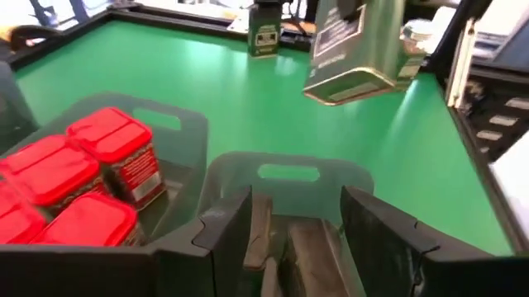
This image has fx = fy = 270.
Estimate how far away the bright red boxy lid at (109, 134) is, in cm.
22.3
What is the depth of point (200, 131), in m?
0.276
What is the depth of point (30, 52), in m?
0.462
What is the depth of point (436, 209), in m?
0.305
